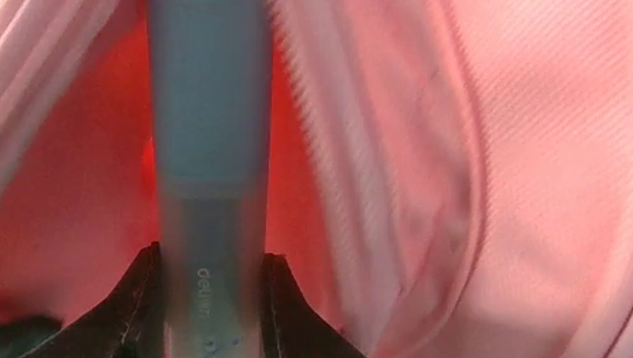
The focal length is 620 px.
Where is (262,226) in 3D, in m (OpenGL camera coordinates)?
(-0.012, -0.010, -0.128)

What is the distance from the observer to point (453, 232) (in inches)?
5.20

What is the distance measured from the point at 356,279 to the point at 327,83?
0.042 metres

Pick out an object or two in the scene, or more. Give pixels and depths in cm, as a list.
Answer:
- grey-blue marker (204,102): 11.6 cm
- bag (511,102): 11.8 cm

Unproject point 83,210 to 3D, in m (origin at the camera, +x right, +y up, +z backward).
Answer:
(-0.057, -0.008, -0.145)

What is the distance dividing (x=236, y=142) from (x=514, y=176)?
53 mm

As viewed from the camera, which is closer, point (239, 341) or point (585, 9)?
point (585, 9)

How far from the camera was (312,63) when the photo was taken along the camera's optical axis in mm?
116

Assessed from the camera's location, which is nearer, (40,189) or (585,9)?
(585,9)

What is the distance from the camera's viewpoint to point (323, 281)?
0.145 meters

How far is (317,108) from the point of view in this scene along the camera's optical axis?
119mm

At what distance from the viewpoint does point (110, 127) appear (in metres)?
0.139

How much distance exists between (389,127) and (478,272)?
0.115ft

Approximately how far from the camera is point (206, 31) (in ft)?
0.367

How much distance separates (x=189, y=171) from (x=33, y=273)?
5.4 centimetres

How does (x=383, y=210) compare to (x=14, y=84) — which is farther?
(x=383, y=210)

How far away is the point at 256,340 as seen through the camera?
0.135 meters

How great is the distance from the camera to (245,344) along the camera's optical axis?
135 millimetres
